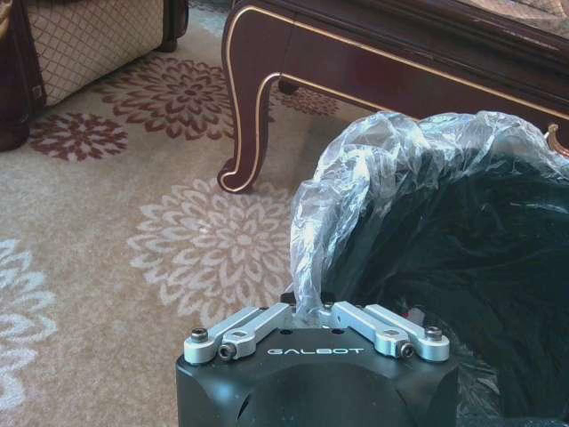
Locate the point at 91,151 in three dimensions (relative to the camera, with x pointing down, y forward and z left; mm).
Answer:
(-158, 834, 467)

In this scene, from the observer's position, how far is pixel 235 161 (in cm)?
81.4

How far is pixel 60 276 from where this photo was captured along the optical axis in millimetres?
590

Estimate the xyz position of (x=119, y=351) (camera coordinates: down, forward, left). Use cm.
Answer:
(20.3, 52.7, 25.2)

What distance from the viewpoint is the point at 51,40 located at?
77.2 centimetres

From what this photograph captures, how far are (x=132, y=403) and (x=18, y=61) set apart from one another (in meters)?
0.69

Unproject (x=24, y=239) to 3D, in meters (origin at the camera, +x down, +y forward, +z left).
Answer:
(0.039, 0.622, 0.468)

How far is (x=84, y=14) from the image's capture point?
844 millimetres

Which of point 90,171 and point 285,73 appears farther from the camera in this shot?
point 90,171

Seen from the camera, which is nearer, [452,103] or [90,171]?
[452,103]

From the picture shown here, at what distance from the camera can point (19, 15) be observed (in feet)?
2.18

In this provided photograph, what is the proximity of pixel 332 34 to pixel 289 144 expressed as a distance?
513 mm

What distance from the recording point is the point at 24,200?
0.68 meters

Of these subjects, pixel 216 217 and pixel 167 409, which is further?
pixel 216 217

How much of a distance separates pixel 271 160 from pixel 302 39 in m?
0.43

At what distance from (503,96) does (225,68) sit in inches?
20.05

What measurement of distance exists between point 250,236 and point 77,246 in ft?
1.09

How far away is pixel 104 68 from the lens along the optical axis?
1004 mm

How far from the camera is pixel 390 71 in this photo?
61.2 centimetres

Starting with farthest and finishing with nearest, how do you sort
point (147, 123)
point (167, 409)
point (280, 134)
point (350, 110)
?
point (350, 110) > point (280, 134) > point (147, 123) > point (167, 409)

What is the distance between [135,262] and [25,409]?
26.3cm

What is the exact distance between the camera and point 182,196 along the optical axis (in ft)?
2.65

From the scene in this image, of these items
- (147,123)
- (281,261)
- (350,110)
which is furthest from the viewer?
(350,110)
